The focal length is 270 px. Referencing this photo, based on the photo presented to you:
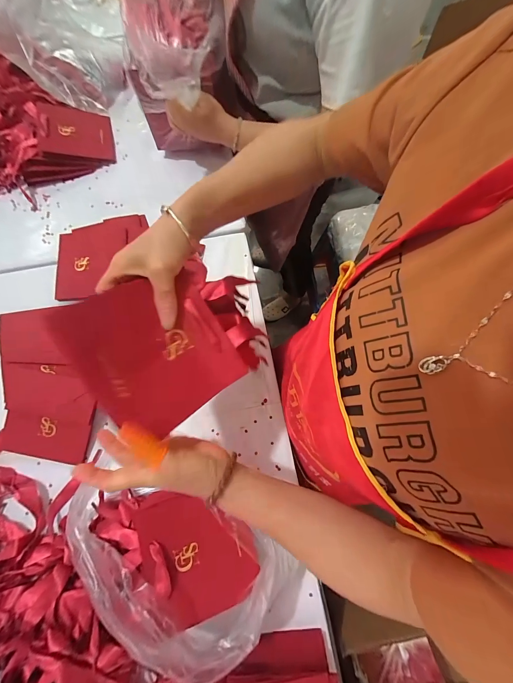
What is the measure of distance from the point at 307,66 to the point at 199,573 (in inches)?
30.06

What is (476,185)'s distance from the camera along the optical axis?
14.1 cm

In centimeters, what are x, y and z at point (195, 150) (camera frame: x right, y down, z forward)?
(-13.1, -41.3, 58.9)

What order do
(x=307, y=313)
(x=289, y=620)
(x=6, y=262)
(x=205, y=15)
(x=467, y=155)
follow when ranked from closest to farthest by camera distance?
(x=467, y=155) < (x=289, y=620) < (x=205, y=15) < (x=6, y=262) < (x=307, y=313)

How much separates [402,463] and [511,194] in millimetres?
156

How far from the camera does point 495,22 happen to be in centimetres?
16.1

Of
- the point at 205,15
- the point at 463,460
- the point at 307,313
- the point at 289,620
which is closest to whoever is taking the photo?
the point at 463,460

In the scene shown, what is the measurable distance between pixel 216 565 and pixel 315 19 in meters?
0.759

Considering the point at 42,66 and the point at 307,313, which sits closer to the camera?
the point at 42,66

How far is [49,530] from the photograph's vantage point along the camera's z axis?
1.417 ft

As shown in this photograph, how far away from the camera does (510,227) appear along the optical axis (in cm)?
13.8

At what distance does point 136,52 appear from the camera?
41.8 cm

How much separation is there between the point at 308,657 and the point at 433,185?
1.796 ft

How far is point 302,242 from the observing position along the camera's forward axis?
3.666ft

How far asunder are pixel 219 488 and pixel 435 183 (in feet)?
0.937

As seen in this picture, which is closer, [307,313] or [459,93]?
[459,93]

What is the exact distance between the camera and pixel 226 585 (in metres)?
0.347

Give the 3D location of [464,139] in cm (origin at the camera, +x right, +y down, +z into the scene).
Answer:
(12.4, -12.0, 16.2)

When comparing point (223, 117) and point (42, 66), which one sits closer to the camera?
point (223, 117)

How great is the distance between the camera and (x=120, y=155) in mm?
614

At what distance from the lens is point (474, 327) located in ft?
0.483

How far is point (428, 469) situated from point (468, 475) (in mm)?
18

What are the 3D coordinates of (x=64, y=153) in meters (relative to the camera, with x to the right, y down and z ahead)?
(-0.404, -0.395, 0.574)
